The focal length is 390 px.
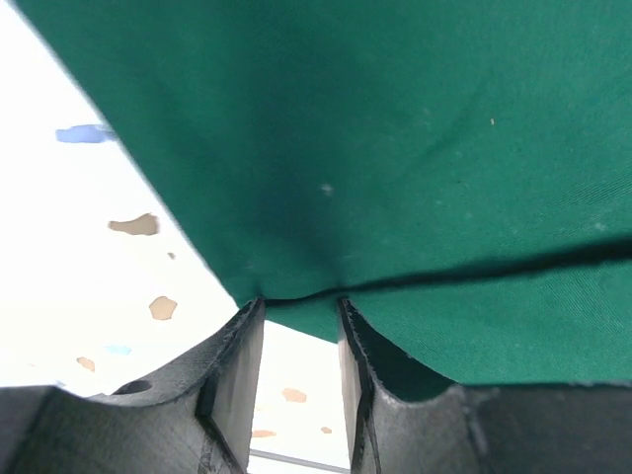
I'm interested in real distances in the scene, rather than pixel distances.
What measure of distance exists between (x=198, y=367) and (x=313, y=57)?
2.94 inches

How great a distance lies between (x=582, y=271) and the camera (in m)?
0.139

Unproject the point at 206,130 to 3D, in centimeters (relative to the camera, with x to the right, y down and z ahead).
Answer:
(-3.1, -2.9, 10.2)

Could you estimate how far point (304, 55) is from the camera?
0.089 m

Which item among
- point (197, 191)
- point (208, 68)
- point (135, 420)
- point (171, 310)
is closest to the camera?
point (135, 420)

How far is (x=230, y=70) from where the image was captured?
0.300 feet

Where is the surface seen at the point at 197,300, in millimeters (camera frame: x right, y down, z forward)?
(-51, 25, 156)

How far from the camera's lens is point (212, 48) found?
0.088m

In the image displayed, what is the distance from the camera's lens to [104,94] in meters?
0.096

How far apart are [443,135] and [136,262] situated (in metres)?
0.113

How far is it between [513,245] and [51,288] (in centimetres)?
17.7

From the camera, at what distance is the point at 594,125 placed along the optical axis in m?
0.103

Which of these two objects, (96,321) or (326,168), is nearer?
(326,168)

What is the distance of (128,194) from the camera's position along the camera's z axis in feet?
0.390

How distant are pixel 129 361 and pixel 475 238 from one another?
0.173 m

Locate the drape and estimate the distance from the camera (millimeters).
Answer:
[395, 148], 105 millimeters

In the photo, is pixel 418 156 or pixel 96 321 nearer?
pixel 418 156

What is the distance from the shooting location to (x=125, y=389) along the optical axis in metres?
0.070
